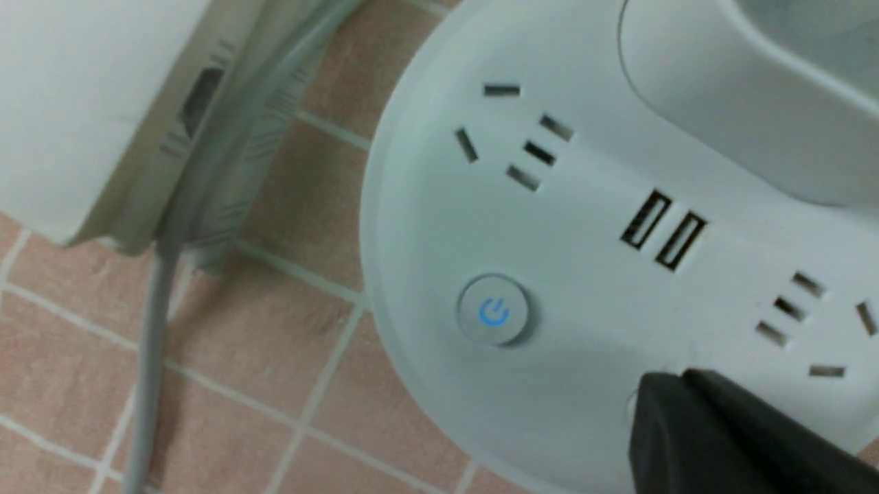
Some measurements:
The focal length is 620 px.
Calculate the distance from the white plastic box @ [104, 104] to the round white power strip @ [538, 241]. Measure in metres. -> 0.098 metres
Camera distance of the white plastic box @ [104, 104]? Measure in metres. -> 0.135 metres
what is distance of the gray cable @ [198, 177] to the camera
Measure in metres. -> 0.157 metres
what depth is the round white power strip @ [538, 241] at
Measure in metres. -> 0.135 metres
